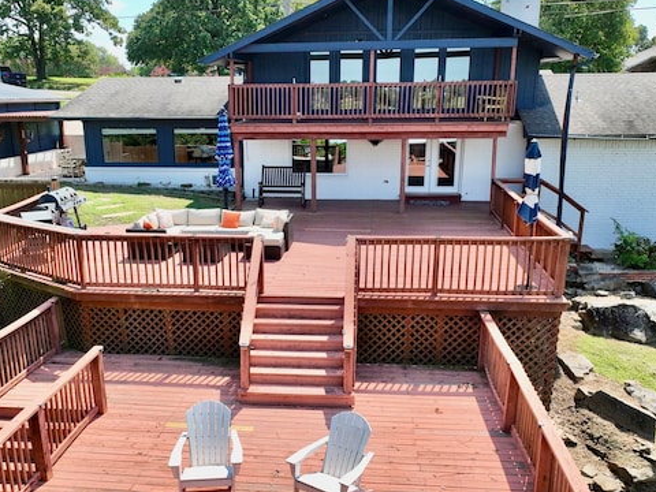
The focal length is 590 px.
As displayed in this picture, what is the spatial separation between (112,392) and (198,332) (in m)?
1.82

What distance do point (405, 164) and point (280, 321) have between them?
7489 millimetres

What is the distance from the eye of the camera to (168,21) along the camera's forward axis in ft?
137

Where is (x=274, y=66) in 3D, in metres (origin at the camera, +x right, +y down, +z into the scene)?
(-1.57, -5.17, 16.97)

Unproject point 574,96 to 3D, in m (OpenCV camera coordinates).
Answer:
(7.64, -4.64, 18.87)

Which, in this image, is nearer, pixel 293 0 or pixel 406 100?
pixel 406 100

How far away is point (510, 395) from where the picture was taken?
294 inches

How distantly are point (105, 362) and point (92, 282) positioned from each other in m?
1.37

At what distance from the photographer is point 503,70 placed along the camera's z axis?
16712mm

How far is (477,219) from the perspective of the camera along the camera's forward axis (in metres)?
14.9

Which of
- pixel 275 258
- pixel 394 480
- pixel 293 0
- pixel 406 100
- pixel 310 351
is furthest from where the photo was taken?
pixel 293 0

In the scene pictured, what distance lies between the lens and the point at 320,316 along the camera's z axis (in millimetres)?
9387

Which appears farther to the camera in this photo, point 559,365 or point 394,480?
point 559,365

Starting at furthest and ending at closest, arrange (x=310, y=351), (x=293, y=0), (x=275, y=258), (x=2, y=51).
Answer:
1. (x=293, y=0)
2. (x=2, y=51)
3. (x=275, y=258)
4. (x=310, y=351)

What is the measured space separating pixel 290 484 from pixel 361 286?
3.82 meters

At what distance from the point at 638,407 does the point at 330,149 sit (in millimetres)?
10644

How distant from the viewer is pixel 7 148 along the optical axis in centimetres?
2570

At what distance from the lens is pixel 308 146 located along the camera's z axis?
18.0 metres

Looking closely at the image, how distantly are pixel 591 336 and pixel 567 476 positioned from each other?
28.9ft

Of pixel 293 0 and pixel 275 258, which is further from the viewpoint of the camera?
pixel 293 0

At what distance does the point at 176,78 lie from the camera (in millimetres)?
25089

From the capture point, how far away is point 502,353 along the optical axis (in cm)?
789

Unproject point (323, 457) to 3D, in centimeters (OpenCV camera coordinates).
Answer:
(-6, 252, 694)
